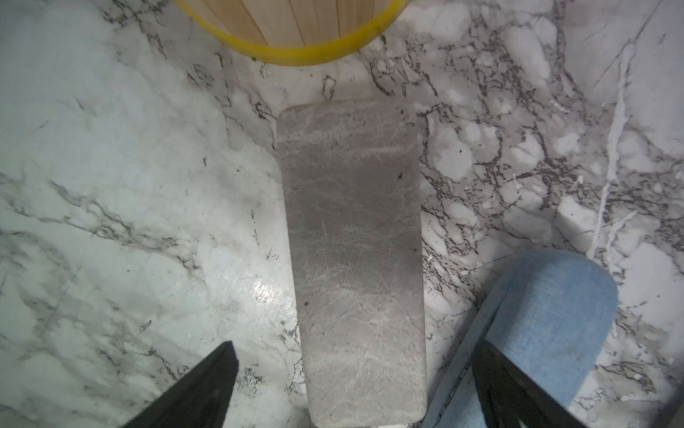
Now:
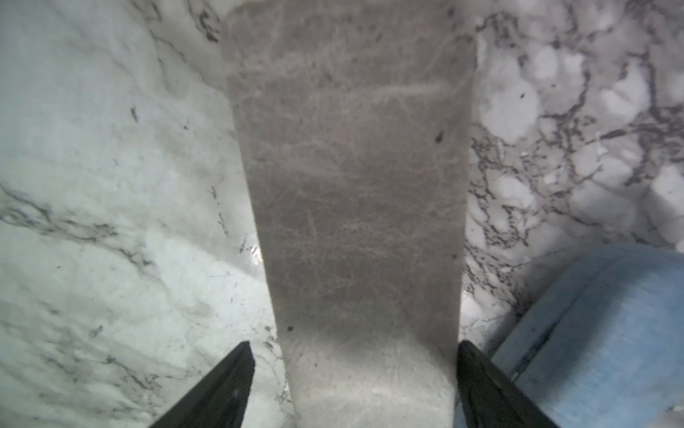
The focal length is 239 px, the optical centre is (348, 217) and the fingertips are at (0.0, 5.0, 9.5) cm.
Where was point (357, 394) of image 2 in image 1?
[353, 359]
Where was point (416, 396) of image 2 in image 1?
[397, 361]
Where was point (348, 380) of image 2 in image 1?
[346, 346]
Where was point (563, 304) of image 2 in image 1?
[502, 293]
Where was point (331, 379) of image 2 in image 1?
[333, 346]
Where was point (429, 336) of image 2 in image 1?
[403, 309]
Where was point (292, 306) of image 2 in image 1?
[308, 286]
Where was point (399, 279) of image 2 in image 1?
[380, 266]
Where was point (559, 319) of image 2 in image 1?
[499, 304]
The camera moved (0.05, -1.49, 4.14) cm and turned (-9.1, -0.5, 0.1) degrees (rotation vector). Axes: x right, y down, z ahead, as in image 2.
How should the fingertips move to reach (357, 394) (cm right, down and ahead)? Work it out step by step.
In image 1: (353, 359)
Lens distortion: small
Corrected for the turn = (353, 359) rotated by (9.1, 0.5, -0.1) degrees = (355, 312)
Disparity in y = 312 - 394 = -82 px
Pixels from centre = 312 - 217 = 95 px
Depth = (focal length × move down - pixels from centre × move ahead) / disparity = (239 × (-1.49) - 95 × 4.14) / (-82) = (-356.11 - 393.3) / (-82) = -749.41 / (-82) = 9.1 cm
Right of the camera ≈ 0.3 cm
Down from the camera ≈ 6.3 cm
Offset = (right, down, depth) - fingertips = (0.3, 6.3, 9.1) - (0.0, 5.0, 9.5) = (0.3, 1.3, -0.4) cm
Between the fingers? yes
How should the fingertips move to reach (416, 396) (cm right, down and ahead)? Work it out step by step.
In image 1: (397, 361)
Lens distortion: small
Corrected for the turn = (397, 361) rotated by (9.1, 0.5, -0.1) degrees = (396, 314)
Disparity in y = 314 - 396 = -82 px
Pixels from centre = 314 - 217 = 97 px
Depth = (focal length × move down - pixels from centre × move ahead) / disparity = (239 × (-1.49) - 97 × 4.14) / (-82) = (-356.11 - 401.58) / (-82) = -757.69 / (-82) = 9.2 cm
Right of the camera ≈ 2.6 cm
Down from the camera ≈ 6.5 cm
Offset = (right, down, depth) - fingertips = (2.6, 6.5, 9.2) - (0.0, 5.0, 9.5) = (2.6, 1.5, -0.3) cm
Between the fingers? maybe
